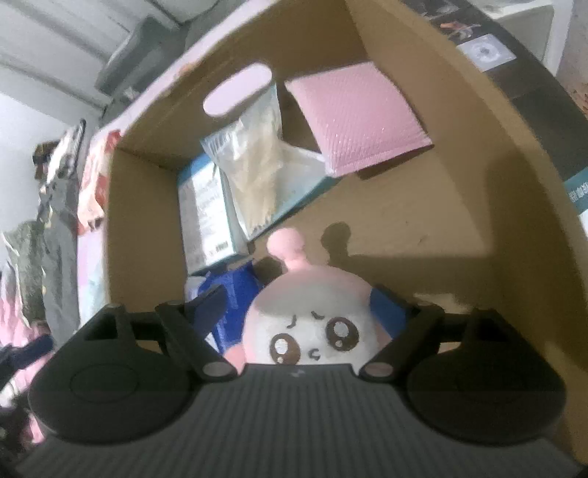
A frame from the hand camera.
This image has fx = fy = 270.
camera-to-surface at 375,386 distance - 5.3 cm
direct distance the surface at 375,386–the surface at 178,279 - 25.6 cm
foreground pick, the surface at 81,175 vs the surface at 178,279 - the surface at 178,279
